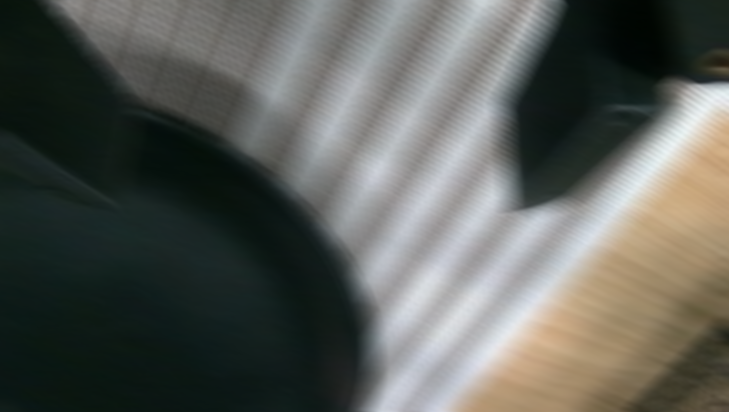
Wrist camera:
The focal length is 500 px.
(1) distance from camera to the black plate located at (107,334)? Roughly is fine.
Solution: roughly 0.21m
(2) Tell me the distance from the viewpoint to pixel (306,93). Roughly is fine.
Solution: roughly 0.17m
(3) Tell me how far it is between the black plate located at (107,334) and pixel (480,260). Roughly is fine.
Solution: roughly 0.16m
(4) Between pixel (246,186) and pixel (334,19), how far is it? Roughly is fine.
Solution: roughly 0.06m
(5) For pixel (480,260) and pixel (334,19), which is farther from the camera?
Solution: pixel (480,260)
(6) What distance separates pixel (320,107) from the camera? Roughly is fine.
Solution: roughly 0.18m
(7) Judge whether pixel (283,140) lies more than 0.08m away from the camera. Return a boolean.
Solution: true
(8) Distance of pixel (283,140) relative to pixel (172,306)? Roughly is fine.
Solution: roughly 0.08m
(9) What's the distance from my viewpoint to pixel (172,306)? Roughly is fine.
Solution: roughly 0.20m
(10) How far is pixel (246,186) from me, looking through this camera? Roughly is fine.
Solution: roughly 0.16m
